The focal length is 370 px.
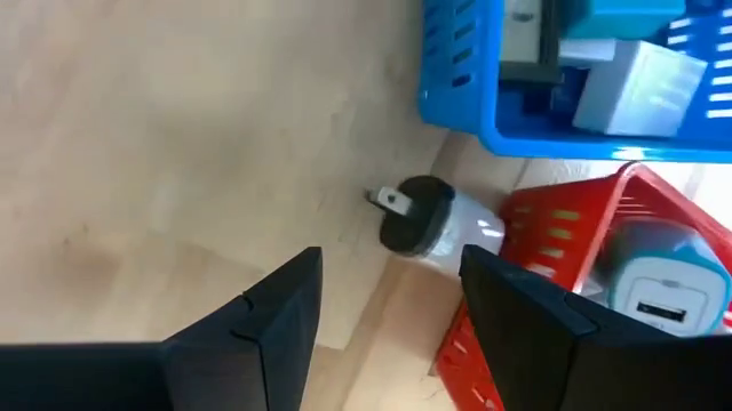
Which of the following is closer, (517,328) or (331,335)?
(517,328)

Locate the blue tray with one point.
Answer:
(502,130)

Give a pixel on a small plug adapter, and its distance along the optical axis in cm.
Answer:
(429,224), 13.0 cm

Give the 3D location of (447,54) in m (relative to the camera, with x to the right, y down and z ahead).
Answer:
(0.026, -0.046, 0.116)

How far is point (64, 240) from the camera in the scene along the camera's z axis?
0.365ft

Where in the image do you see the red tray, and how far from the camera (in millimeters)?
(538,247), 139 millimeters

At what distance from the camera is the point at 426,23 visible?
5.45 inches

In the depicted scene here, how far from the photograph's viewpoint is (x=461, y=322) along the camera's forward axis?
0.539 ft

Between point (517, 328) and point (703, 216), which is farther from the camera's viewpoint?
point (703, 216)

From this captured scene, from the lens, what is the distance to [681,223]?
136 millimetres

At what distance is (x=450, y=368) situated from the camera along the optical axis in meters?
0.160

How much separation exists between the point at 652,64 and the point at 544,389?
138 millimetres

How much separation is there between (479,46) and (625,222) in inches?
3.94

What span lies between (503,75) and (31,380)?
0.127 meters

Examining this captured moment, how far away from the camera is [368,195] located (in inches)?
5.75

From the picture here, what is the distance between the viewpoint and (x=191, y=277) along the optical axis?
126 millimetres

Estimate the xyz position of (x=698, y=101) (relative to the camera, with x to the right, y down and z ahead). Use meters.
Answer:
(0.149, -0.045, 0.164)

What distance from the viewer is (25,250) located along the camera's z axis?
0.108 m

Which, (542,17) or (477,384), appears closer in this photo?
(542,17)
